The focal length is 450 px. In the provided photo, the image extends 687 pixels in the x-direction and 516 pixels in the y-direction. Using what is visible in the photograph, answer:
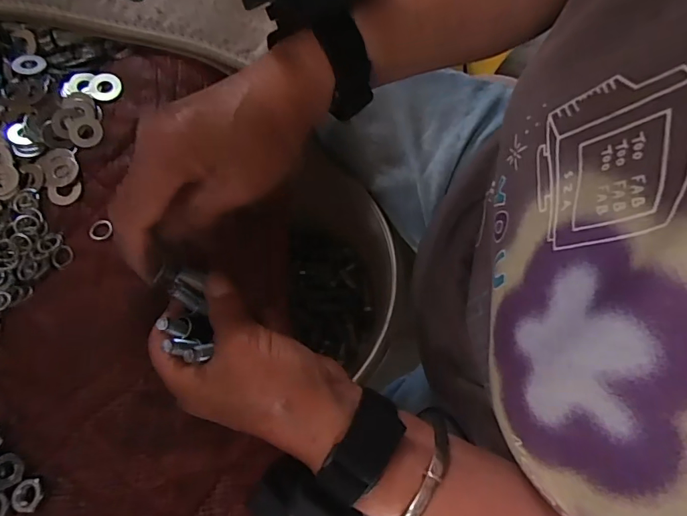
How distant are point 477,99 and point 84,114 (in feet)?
1.024

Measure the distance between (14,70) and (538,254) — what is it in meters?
0.360

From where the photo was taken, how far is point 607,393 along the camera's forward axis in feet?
0.528

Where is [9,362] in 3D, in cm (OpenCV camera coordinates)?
(-19.4, 6.1, 26.2)

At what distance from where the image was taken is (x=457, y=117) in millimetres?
393

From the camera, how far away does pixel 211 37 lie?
33.2cm

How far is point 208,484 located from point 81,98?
0.887 ft

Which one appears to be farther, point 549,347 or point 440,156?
point 440,156

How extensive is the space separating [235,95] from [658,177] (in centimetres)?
18.3

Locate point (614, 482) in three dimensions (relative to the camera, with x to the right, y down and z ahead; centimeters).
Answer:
(9.5, 7.8, 15.8)

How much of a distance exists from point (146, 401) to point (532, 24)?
324 mm

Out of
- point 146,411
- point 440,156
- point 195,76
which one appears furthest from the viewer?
point 440,156

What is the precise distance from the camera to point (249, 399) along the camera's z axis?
22.3 centimetres

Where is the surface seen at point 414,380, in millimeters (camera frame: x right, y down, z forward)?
(61, 105, 388)

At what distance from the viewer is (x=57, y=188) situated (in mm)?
295

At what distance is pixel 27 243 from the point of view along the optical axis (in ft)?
0.935

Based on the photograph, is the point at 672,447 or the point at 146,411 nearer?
the point at 672,447

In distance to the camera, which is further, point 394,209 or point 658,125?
point 394,209

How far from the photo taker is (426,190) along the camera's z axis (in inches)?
15.59

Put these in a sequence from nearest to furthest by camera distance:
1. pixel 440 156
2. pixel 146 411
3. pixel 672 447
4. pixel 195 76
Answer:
pixel 672 447, pixel 146 411, pixel 195 76, pixel 440 156

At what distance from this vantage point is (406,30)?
24.1 cm

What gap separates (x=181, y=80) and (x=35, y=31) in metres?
0.116

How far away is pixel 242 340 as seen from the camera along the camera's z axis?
9.32 inches
